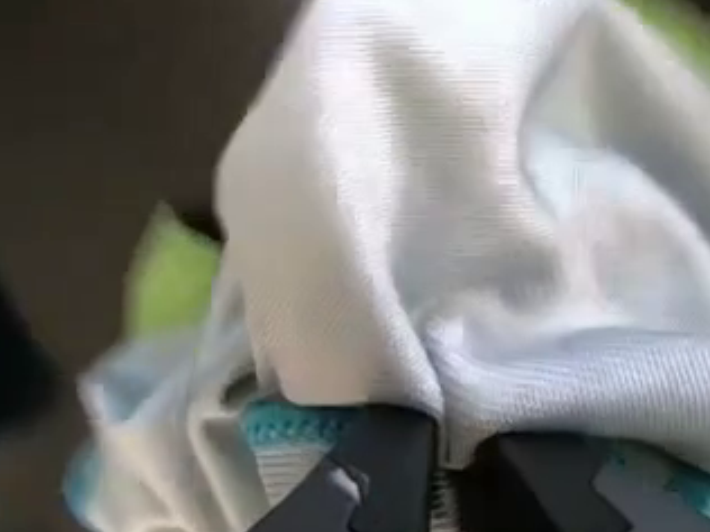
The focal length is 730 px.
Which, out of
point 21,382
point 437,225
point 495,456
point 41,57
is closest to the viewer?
point 495,456

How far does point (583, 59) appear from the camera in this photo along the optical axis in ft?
0.422

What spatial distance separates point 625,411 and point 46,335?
176 mm

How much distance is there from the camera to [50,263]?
0.203 metres

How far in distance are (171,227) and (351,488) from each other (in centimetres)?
12.7

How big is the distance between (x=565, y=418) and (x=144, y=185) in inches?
5.42

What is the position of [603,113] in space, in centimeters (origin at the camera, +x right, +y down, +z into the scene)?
(4.6, -2.8, 13.3)

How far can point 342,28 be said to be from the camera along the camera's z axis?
0.314 feet

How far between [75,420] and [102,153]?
0.272 ft

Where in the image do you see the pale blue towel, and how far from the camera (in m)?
(414,362), 0.089 m

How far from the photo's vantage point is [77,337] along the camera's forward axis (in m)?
0.210

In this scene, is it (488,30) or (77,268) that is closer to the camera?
(488,30)

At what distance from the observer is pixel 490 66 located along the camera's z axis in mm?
99

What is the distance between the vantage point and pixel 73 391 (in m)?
0.217

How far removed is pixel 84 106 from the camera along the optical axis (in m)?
0.186

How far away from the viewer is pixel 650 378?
0.084 meters

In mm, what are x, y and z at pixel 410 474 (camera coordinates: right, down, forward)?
(5, 20, 70)

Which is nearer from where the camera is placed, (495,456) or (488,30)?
(495,456)
